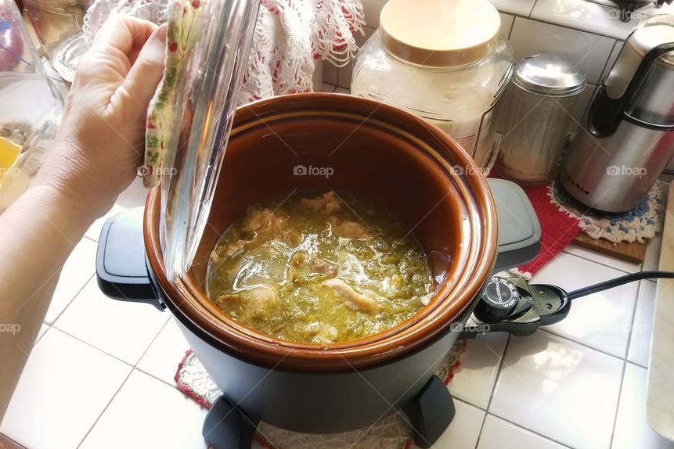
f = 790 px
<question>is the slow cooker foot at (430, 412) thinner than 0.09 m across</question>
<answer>yes</answer>
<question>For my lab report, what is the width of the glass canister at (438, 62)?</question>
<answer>0.185 m</answer>
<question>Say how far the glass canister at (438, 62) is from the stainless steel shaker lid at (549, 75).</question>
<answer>0.128 m</answer>
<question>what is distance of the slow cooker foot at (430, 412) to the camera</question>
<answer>0.699 m</answer>
